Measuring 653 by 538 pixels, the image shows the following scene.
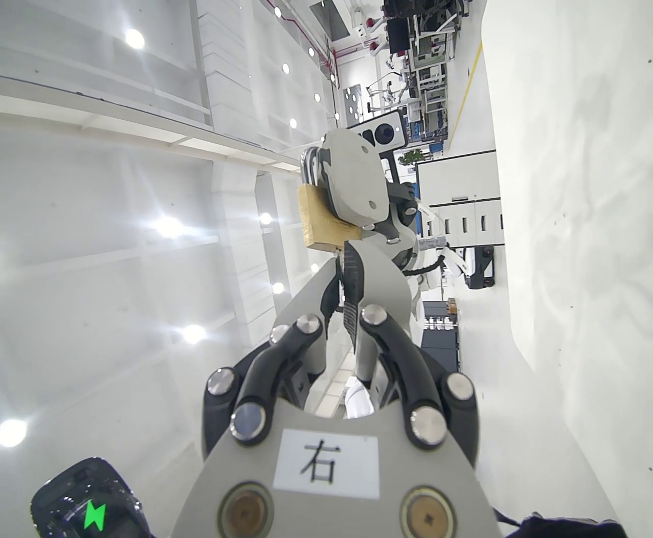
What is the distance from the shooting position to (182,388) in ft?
9.941

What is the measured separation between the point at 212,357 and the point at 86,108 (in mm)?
3174

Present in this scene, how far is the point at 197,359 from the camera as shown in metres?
3.224

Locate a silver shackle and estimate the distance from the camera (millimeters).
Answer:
(308, 164), 131 millimeters

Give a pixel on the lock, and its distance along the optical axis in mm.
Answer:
(317, 219), 124 mm

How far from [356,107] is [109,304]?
6576 millimetres

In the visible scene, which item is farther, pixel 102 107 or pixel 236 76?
pixel 236 76

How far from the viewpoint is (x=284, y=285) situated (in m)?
4.600

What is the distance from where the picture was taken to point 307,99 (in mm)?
5198

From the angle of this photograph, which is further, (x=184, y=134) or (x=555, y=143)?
(x=184, y=134)

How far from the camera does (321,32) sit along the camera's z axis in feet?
19.057

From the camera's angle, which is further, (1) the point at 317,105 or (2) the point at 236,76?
(1) the point at 317,105

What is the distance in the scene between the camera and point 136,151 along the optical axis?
2.645 metres

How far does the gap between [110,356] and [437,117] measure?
6521 mm

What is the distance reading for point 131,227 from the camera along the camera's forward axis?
260.0 centimetres

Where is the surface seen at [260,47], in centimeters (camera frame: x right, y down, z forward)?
(-117.7, -365.3, 410.6)

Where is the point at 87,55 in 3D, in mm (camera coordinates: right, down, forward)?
(-2494, -2061, 2204)

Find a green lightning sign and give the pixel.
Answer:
[93,518]

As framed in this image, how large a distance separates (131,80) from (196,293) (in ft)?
8.626

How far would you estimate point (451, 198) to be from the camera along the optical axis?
1676mm
